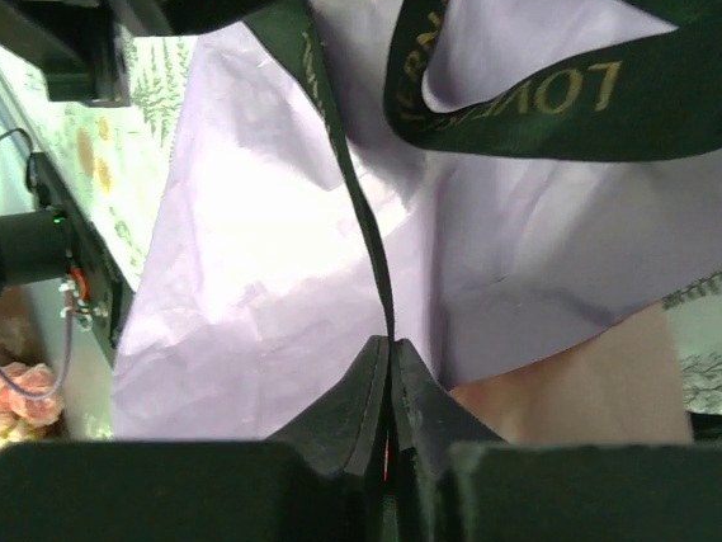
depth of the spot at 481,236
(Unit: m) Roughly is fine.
The spot at 481,236 has a depth from the camera of 0.14 m.
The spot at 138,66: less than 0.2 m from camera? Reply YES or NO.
NO
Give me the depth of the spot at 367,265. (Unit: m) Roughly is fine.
The depth of the spot at 367,265 is 0.19 m.
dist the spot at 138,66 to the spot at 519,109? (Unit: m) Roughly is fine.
A string stretched from the spot at 138,66 to the spot at 519,109 would measure 0.31 m.
